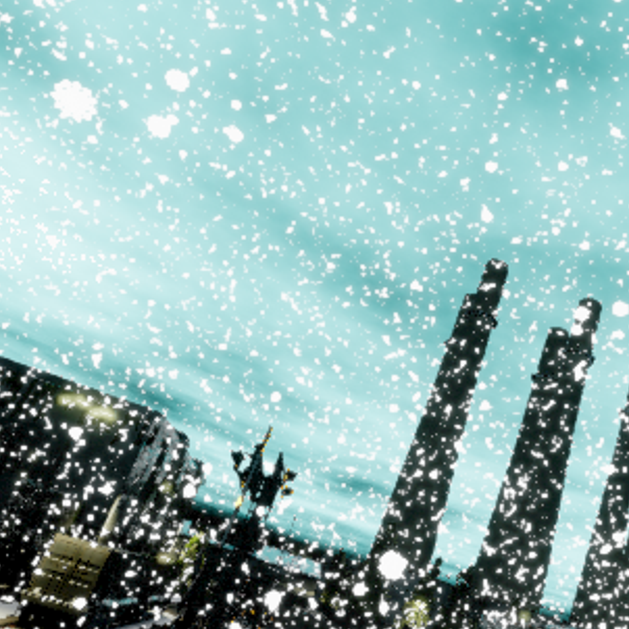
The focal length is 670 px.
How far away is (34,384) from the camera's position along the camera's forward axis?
6353 centimetres

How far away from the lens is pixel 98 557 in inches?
1273

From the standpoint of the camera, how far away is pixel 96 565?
3220cm

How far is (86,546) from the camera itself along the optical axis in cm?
3250

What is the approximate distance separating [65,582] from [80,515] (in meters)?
29.4

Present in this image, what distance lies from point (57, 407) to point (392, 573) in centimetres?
6372

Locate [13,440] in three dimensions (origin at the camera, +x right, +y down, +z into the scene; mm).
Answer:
(-24445, 11312, 62196)

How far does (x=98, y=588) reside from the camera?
32.9 m

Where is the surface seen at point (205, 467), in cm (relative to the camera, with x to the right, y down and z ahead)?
(-162, 251, 1095)

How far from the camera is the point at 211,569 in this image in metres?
11.4

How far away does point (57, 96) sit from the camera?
3.32 metres

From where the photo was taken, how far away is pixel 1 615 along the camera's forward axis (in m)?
33.8

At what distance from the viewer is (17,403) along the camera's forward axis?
62913 millimetres

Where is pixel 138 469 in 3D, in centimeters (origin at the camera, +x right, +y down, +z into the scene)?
(-1572, 1515, 6631)
